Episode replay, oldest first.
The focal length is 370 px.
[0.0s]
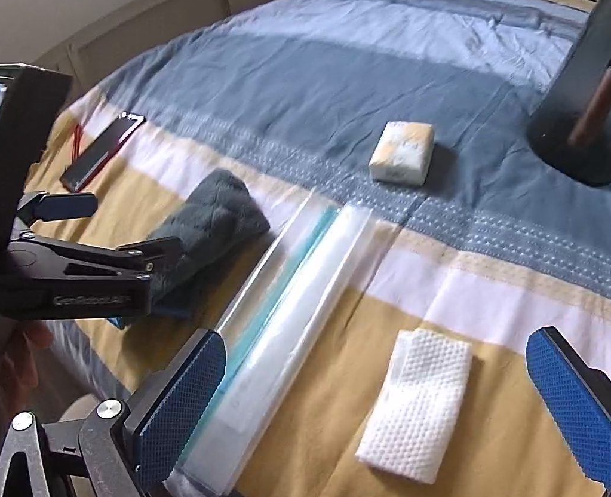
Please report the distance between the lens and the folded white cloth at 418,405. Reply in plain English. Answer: The z-distance from the camera to the folded white cloth at 418,405 is 23.1 centimetres.
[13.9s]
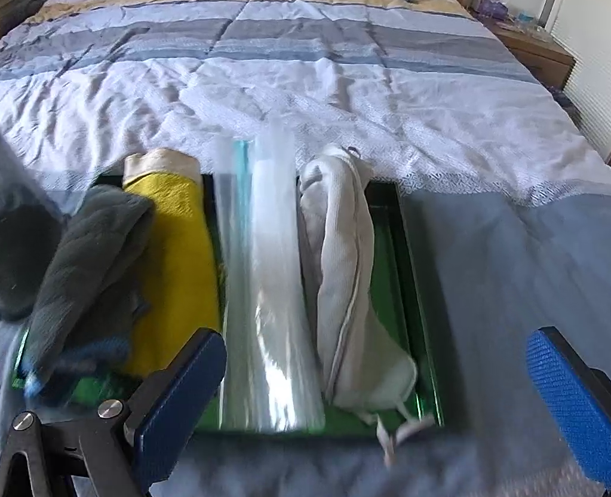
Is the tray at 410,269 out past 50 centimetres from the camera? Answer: no
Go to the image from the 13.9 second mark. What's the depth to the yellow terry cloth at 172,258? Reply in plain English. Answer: The yellow terry cloth at 172,258 is at a depth of 26.2 centimetres.
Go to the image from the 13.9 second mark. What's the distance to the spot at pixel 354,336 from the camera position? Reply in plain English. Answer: Measured from the camera, the spot at pixel 354,336 is 22.8 centimetres away.
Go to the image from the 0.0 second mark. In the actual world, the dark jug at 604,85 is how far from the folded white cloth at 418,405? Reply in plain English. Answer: Between the dark jug at 604,85 and the folded white cloth at 418,405, the distance is 32.5 centimetres.
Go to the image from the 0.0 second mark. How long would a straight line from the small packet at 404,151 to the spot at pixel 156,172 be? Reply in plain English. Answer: The distance separating the small packet at 404,151 and the spot at pixel 156,172 is roughly 31.2 centimetres.
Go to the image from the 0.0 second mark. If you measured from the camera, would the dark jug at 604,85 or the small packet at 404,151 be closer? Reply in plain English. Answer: In the comparison between the dark jug at 604,85 and the small packet at 404,151, the closer to the camera is the dark jug.
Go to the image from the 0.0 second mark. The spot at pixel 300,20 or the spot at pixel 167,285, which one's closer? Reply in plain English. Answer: Weighing the spot at pixel 167,285 against the spot at pixel 300,20 for camera distance, the nearer is the spot at pixel 167,285.
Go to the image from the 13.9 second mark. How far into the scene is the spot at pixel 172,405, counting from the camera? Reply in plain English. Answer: Looking through the camera, the spot at pixel 172,405 is about 7.9 centimetres away.
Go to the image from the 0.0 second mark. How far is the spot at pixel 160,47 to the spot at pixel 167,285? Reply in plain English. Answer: The straight-line distance between the spot at pixel 160,47 and the spot at pixel 167,285 is 67.1 centimetres.
